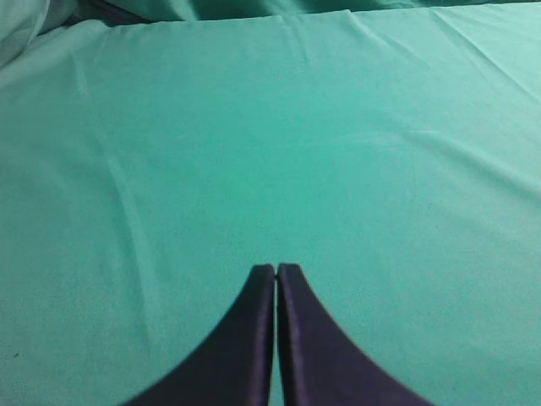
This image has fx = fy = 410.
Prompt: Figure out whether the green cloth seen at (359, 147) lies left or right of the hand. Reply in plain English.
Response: It's right for the green cloth seen at (359, 147).

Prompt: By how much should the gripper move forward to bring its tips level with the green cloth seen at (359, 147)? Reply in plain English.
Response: 26.4 cm in the pointing direction.

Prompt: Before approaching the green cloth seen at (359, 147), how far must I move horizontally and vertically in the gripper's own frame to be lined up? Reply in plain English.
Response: You'd move 7.7 cm right and 2.7 cm down.

